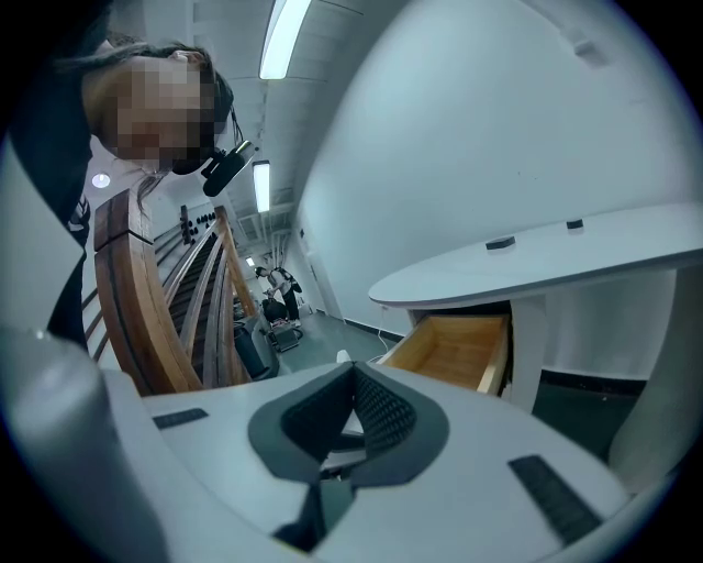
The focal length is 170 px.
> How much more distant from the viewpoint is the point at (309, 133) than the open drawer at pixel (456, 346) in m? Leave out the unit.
1.20
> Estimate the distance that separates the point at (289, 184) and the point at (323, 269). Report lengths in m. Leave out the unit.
1.70
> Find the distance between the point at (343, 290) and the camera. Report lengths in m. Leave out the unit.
2.37
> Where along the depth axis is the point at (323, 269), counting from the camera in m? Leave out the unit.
2.79
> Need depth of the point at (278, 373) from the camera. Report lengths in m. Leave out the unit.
1.76
